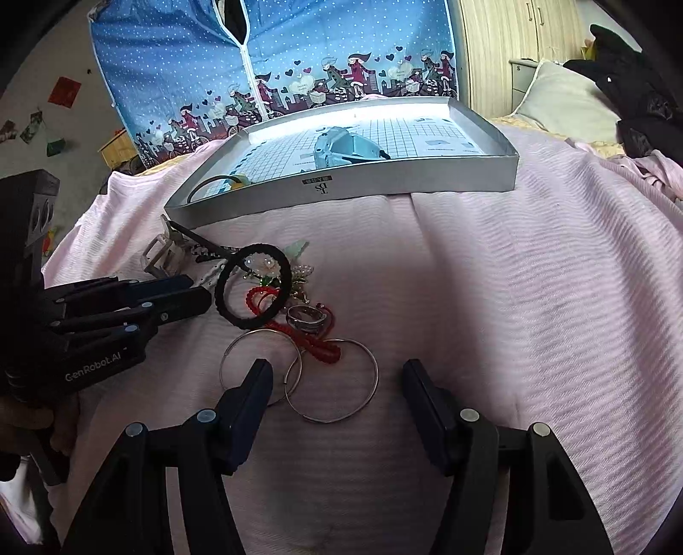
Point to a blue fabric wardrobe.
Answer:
[298, 51]

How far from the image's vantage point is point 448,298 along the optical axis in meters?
0.123

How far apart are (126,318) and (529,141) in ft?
1.364

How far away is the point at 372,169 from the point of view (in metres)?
0.176

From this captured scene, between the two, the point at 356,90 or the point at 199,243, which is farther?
the point at 356,90

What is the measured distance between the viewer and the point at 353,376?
4.40 inches

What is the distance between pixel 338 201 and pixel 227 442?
18.8cm

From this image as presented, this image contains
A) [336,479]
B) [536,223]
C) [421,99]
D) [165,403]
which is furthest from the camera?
[421,99]

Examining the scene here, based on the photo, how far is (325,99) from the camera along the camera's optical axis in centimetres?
77.0

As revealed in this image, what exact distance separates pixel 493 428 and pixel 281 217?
20.5cm

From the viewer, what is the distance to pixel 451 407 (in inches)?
2.96

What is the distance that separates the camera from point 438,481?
0.243 ft

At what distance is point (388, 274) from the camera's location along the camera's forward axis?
146mm

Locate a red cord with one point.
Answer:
(316,348)

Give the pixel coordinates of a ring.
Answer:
[305, 318]

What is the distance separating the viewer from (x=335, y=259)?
0.537ft

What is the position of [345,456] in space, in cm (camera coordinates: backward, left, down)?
(-8.8, -0.3, 6.1)

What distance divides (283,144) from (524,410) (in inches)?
15.24

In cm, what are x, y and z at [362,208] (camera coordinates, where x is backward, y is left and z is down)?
(-19.1, -1.9, -6.7)

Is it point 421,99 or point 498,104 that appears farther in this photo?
point 498,104

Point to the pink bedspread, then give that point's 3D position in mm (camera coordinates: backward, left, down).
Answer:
(533, 278), at (-111, -104, -10)
